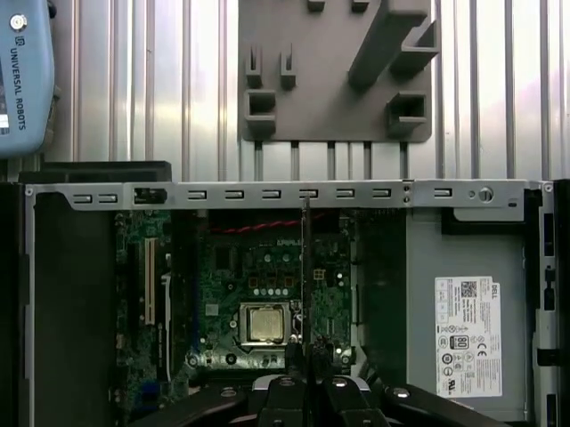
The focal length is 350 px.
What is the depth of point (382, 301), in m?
0.282
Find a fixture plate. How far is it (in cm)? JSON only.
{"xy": [329, 80], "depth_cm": 37.8}
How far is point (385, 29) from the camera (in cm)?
26.4
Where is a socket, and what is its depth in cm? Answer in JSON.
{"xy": [265, 323], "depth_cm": 36.1}
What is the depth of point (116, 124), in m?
0.381
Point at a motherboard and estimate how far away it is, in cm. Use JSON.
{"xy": [241, 268], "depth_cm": 36.3}
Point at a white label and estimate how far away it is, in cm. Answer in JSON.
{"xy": [468, 334], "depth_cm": 22.6}
